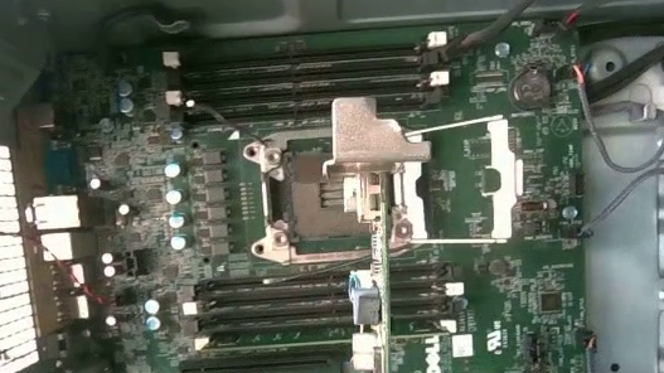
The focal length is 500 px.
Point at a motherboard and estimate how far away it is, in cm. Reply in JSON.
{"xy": [234, 233], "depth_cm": 29.0}
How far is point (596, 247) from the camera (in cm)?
30.7
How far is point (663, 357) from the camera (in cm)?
31.6
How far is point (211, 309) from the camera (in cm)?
28.8
